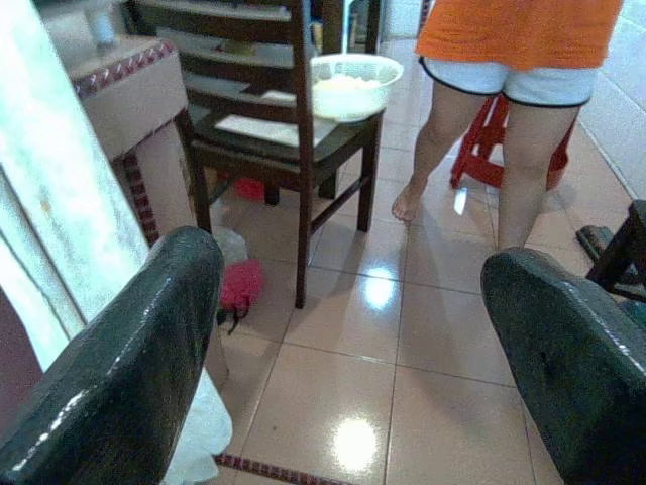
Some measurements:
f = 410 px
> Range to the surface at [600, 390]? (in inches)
The depth is 2.4 in.
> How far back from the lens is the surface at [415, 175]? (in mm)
About 1345 mm.
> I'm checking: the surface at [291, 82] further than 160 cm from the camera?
no
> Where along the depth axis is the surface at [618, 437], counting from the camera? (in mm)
That's 60 mm.
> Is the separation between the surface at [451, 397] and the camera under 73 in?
yes
